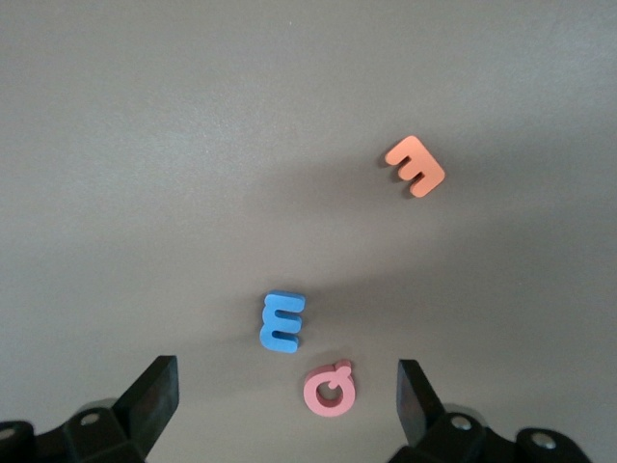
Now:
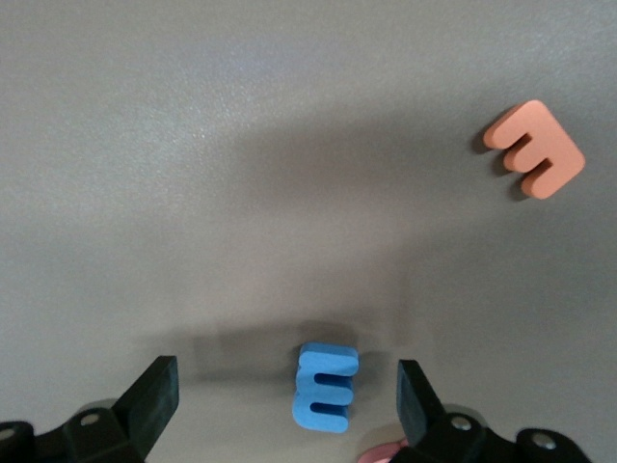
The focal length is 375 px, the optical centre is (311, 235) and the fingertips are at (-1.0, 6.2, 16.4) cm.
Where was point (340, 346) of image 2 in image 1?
[293, 292]
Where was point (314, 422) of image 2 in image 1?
[274, 344]
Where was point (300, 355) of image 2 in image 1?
[265, 297]
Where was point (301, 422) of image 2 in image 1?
[265, 345]
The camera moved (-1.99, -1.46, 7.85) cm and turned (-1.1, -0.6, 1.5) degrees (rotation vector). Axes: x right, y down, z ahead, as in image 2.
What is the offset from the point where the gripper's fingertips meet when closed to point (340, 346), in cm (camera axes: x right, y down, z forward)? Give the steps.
Match in image 1: (293, 292)
Lens distortion: small
Corrected for the turn = (293, 292) rotated by (1.1, 0.6, -1.5) degrees = (298, 285)
Parallax in y = 285 - 346 = -61 px
Pixels from centre = 285 - 235 = 50 px
Depth = (focal length * move down - pixels from centre * move ahead) / parallax = (375 * (-1.46) - 50 * 7.85) / (-61) = (-547.5 - 392.5) / (-61) = -940 / (-61) = 15.4 cm
Right of the camera = (x - centre x) * depth / focal length = (340 - 311) * 15.4 / 375 = 1.2 cm
Down from the camera = (y - centre y) * depth / focal length = (346 - 235) * 15.4 / 375 = 4.6 cm
Offset = (right, down, depth) - fingertips = (1.2, 4.6, 15.4) - (-1.0, 6.2, 16.4) = (2.2, -1.6, -1.0) cm
If I closed now, would that point be between the fingertips? maybe
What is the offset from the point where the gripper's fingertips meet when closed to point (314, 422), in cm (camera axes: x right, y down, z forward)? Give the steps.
Match in image 1: (274, 344)
Lens distortion: small
Corrected for the turn = (274, 344) rotated by (1.1, 0.6, -1.5) degrees = (281, 337)
Parallax in y = 337 - 422 = -85 px
Pixels from centre = 337 - 235 = 102 px
Depth = (focal length * move down - pixels from centre * move ahead) / parallax = (375 * (-1.46) - 102 * 7.85) / (-85) = (-547.5 - 800.7) / (-85) = -1348.2 / (-85) = 15.9 cm
Right of the camera = (x - centre x) * depth / focal length = (314 - 311) * 15.9 / 375 = 0.1 cm
Down from the camera = (y - centre y) * depth / focal length = (422 - 235) * 15.9 / 375 = 7.9 cm
Offset = (right, down, depth) - fingertips = (0.1, 7.9, 15.9) - (-1.0, 6.2, 16.4) = (1.1, 1.7, -0.5) cm
If I closed now, would that point be between the fingertips? maybe
